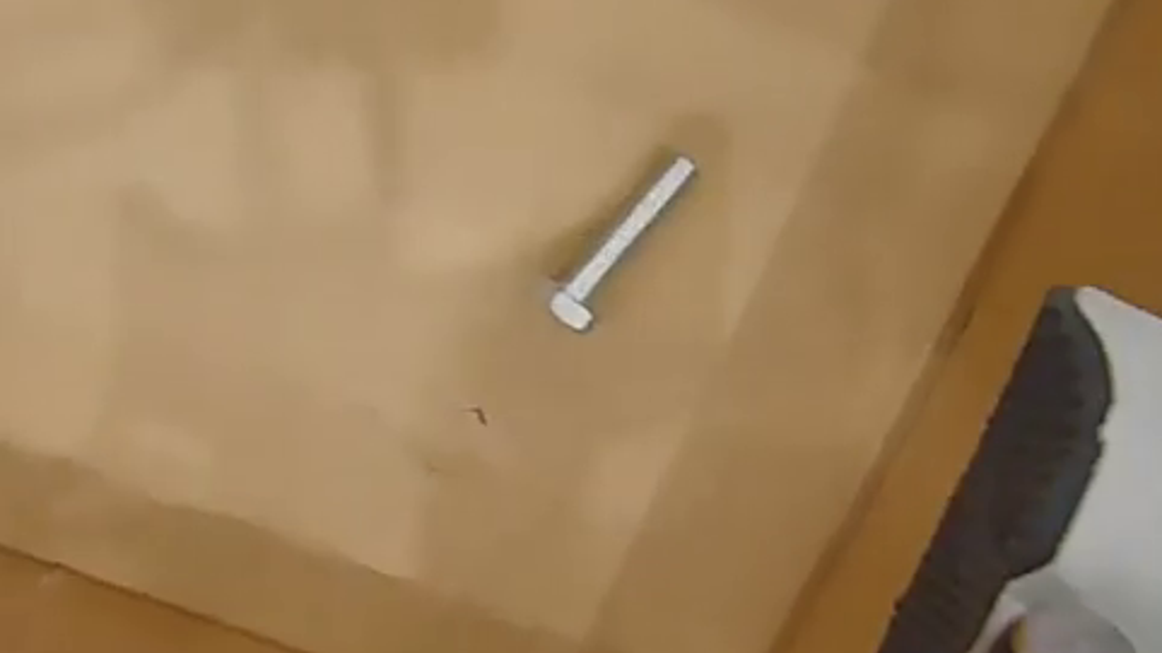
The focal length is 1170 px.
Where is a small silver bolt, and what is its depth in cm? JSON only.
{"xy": [623, 242], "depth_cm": 22.7}
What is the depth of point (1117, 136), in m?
0.21
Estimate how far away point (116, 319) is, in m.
0.24
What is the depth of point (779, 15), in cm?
22.1
